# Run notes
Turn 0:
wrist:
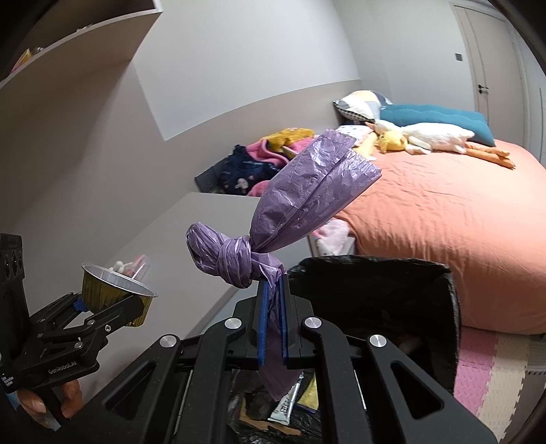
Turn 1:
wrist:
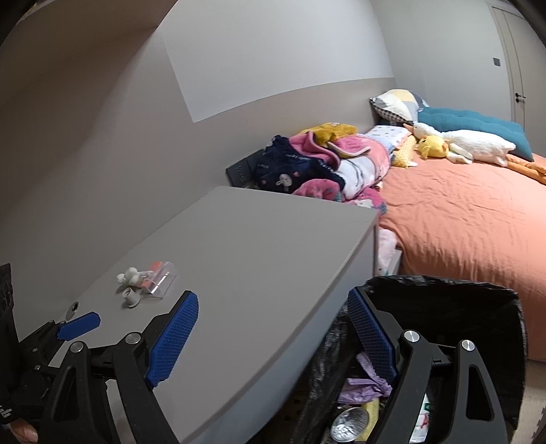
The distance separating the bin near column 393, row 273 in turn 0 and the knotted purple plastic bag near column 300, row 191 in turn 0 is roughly 331 mm.
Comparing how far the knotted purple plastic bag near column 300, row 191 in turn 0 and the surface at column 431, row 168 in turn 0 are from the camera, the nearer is the knotted purple plastic bag near column 300, row 191 in turn 0.
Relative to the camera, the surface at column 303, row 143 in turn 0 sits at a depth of 875 mm.
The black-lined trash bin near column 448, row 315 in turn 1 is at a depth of 291 mm.
